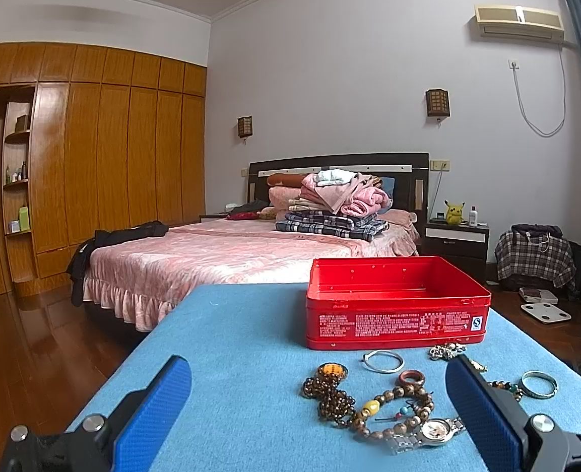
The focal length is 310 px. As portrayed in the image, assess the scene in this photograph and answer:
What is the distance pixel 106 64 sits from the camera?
258.1 cm

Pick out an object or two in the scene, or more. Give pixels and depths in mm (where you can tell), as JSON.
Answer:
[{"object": "thin silver ring bangle", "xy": [384, 361]}, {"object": "wooden bead bracelet", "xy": [393, 414]}, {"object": "silver watch", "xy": [429, 432], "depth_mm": 193}, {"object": "open red tin", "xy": [396, 303], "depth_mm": 344}]

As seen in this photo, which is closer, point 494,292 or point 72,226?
point 494,292

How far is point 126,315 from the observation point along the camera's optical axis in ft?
4.024

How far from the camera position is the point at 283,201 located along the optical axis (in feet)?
6.745

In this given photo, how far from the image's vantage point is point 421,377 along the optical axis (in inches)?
10.80

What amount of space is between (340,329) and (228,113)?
377.4 cm

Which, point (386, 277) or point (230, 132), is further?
point (230, 132)

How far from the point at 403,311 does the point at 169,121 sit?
3805 mm

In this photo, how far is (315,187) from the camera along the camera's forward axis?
1.683 m

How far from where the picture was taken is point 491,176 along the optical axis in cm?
209.7

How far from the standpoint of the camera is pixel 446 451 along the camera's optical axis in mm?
175

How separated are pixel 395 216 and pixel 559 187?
143.5cm

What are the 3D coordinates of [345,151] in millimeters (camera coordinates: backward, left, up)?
(-2829, -503, 808)

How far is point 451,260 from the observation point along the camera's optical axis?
1999 mm

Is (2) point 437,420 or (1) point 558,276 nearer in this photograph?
(2) point 437,420

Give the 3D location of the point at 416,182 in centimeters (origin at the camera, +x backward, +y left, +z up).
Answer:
(-242.3, -104.4, 46.9)

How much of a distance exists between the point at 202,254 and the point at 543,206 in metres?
2.460
